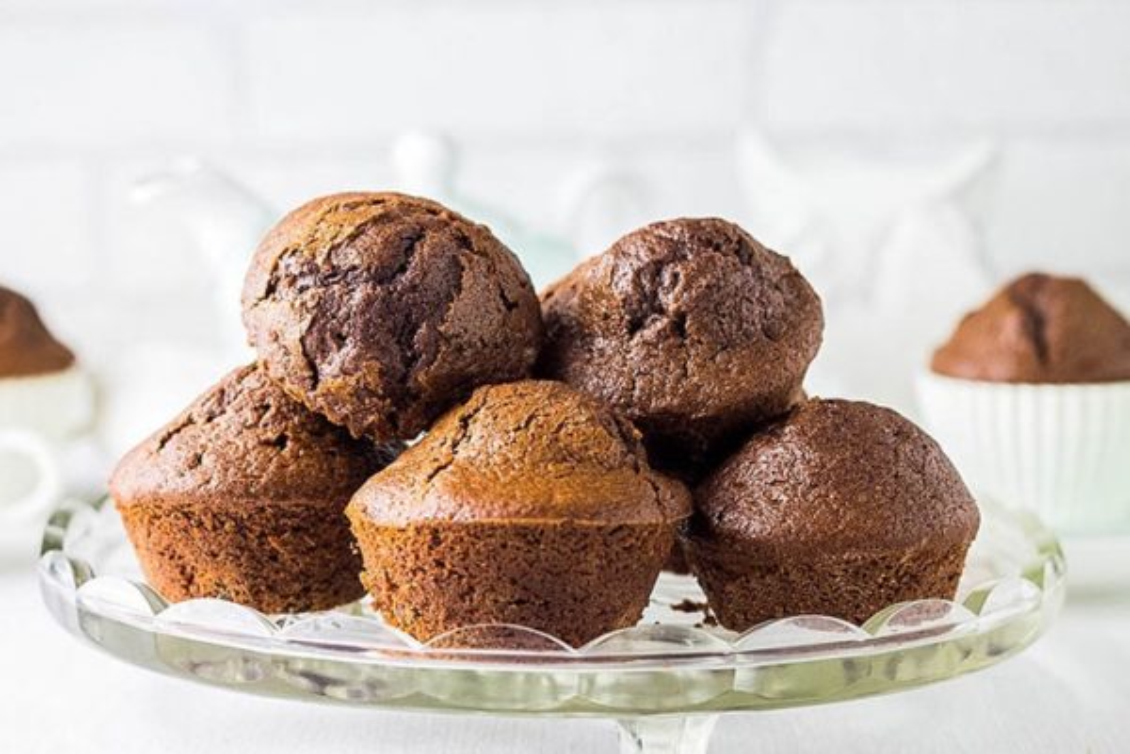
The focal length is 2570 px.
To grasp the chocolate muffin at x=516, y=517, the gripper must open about 0.073 metres.
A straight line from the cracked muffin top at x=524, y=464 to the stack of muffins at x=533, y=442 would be 0.006 metres long.
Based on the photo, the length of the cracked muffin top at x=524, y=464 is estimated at 0.071 metres.
